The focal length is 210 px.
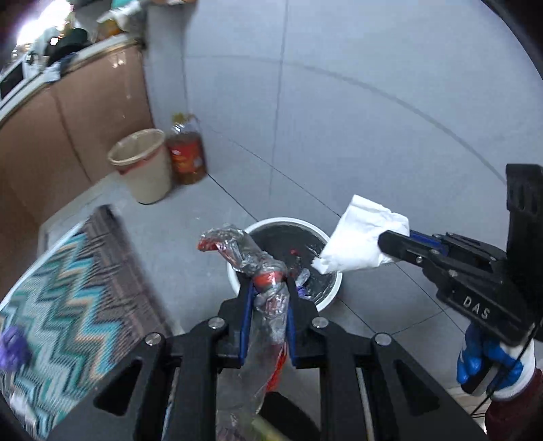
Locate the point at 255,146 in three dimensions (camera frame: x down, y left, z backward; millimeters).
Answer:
(-250, 42, -600)

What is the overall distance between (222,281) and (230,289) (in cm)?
4.1

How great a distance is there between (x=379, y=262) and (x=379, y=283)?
1.349 feet

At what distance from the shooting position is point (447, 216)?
0.261m

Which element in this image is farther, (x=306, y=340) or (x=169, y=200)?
(x=169, y=200)

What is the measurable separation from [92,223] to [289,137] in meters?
0.446

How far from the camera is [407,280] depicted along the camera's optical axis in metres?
0.402

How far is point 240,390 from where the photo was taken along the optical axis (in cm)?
8.1

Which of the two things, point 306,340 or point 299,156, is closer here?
point 306,340

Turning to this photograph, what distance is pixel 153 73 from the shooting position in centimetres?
59.9

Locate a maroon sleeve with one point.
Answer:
[516,404]

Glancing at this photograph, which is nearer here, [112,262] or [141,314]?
[141,314]

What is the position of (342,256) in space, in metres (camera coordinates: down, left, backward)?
(0.022, -0.058, -0.156)

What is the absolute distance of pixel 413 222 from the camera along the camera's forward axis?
1.073ft

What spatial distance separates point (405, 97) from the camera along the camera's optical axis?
22.1cm

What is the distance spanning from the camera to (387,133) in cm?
28.4

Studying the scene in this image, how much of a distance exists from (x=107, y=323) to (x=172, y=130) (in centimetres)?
86.7

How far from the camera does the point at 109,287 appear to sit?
16.6 centimetres
